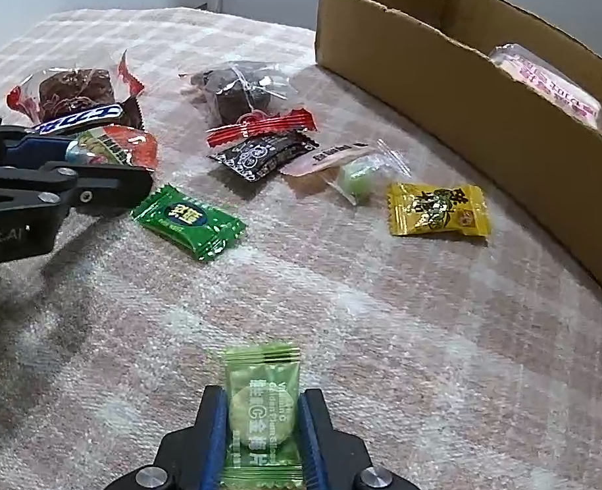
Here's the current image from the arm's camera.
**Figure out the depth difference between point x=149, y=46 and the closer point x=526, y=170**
by 11 cm

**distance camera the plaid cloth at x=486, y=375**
The camera is 13 cm from the plaid cloth at x=486, y=375.

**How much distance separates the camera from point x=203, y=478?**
7 cm from the camera.

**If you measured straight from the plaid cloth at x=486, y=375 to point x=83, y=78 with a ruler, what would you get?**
approx 24 cm

